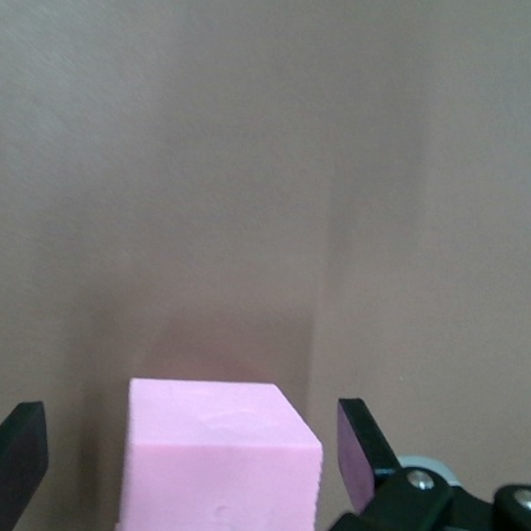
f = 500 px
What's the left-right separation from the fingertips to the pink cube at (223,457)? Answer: 10mm to the right
